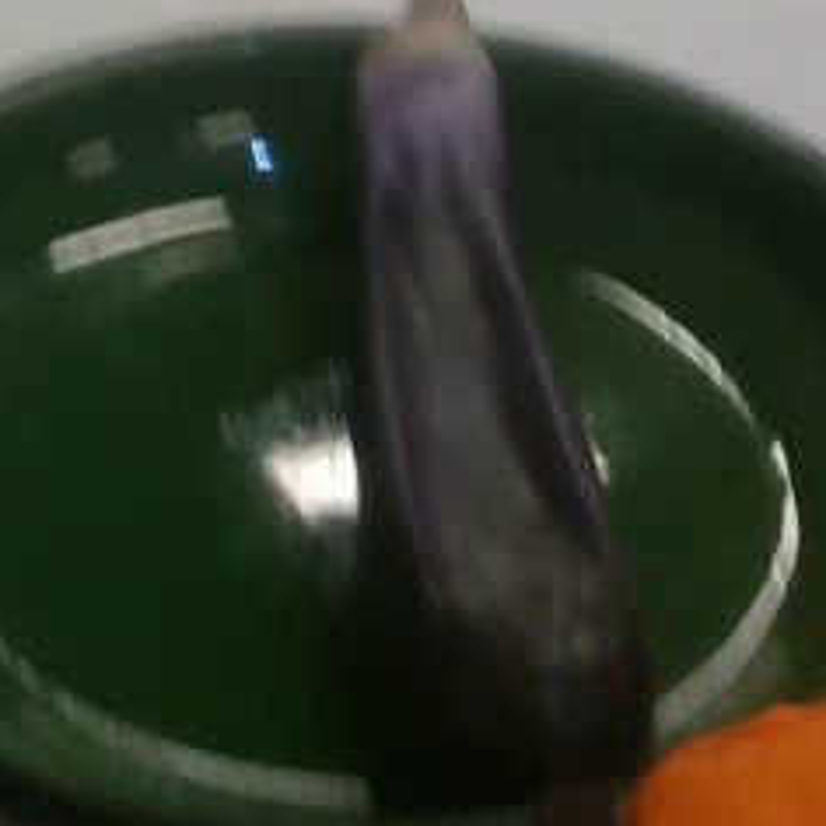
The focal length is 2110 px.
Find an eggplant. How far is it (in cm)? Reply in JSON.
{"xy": [509, 631], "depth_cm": 32.0}
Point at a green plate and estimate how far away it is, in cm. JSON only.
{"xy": [33, 481], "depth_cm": 38.7}
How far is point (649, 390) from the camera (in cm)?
41.5
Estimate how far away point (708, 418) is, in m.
0.41
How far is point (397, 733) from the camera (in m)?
0.34
